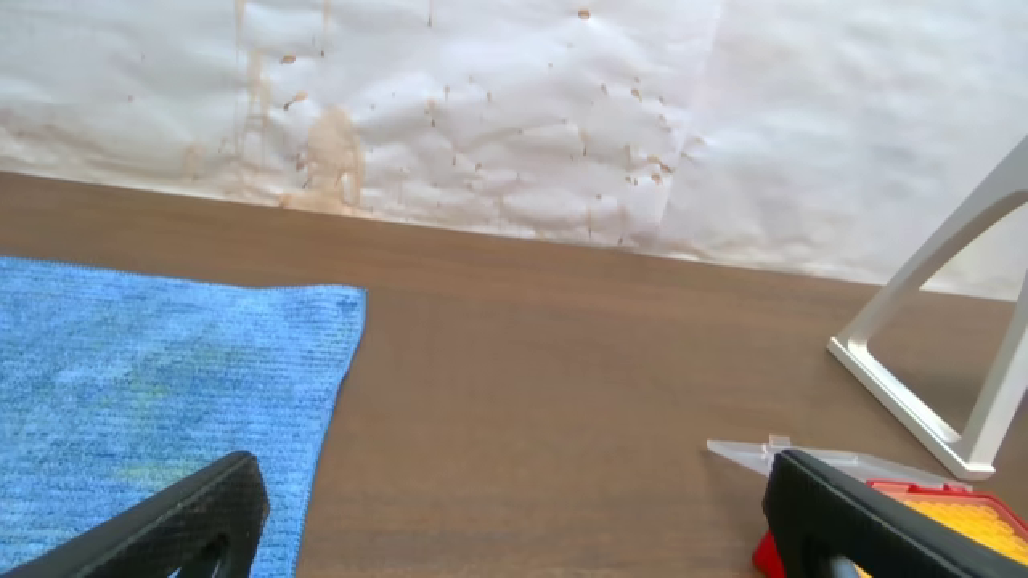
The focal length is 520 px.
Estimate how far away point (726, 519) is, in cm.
31.3
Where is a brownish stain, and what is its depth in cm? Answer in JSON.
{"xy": [314, 146], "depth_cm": 57.0}
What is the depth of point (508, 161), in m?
0.595
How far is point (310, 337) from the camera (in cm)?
39.1
